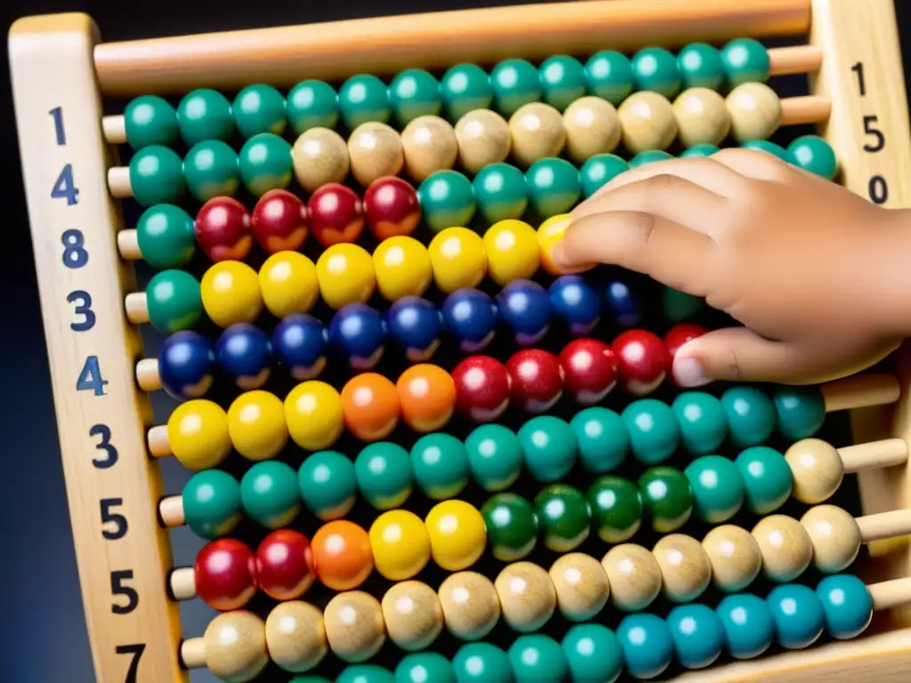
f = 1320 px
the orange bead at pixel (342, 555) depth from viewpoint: 0.280 meters.
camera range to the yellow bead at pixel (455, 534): 0.283 meters.
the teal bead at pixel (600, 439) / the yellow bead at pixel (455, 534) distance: 0.039 meters.
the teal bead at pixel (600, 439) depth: 0.291 meters.
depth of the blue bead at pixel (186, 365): 0.282 meters.
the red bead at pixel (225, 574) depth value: 0.279 meters.
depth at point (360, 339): 0.285 meters.
